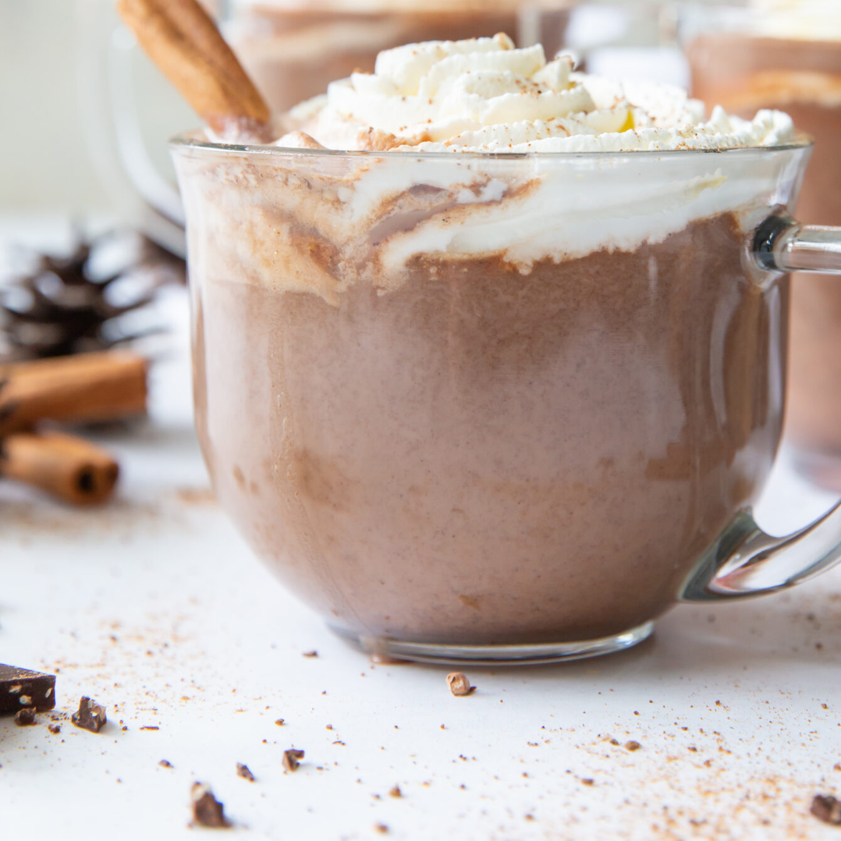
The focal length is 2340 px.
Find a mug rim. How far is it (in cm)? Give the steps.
Position in the image: (443, 155)
Endpoints: (167, 145), (809, 150)
Size in pixels = √((809 − 167)² + (150 − 145)²) = 642 px
Real size ≈ 10.2 cm
Depth = focal length × real size / size in pixels = 2340 × 10.2 / 642 = 37.2 cm
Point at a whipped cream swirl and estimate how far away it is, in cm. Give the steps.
Position in the image: (512, 107)
Endpoints: (300, 107), (787, 120)
Size in pixels = √((787 − 300)² + (120 − 107)²) = 487 px
Real size ≈ 7.9 cm
Depth = focal length × real size / size in pixels = 2340 × 7.9 / 487 = 38.0 cm
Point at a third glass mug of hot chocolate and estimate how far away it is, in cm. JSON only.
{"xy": [521, 352], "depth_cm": 35.7}
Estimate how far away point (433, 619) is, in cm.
36.9
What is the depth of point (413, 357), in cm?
35.8
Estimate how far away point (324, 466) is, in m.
0.366
